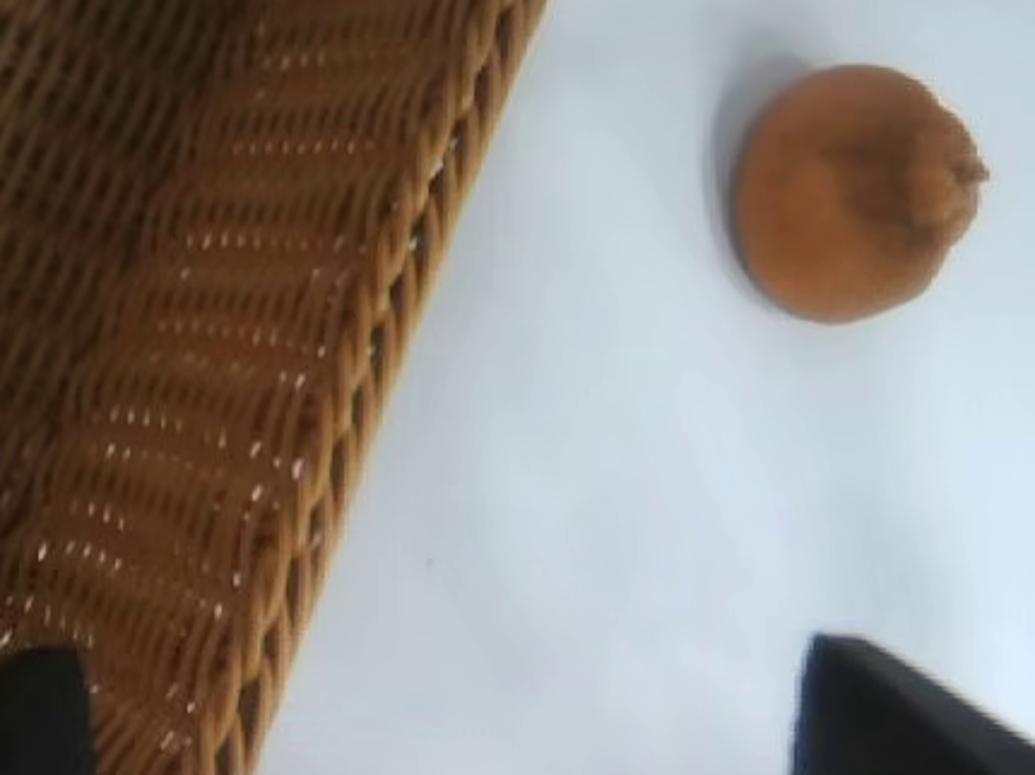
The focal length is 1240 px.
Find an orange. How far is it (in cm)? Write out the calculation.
Position in the image: (850, 188)
Edges: (775, 305), (918, 83)
Size in the image = √((918 − 775)² + (305 − 83)²) = 264 px
Physical size ≈ 8.8 cm
Depth = focal length × physical size ÷ size in the image = 1240 × 8.8 ÷ 264 = 41.3 cm
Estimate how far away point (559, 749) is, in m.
0.414
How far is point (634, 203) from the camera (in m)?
0.412
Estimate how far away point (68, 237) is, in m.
0.292
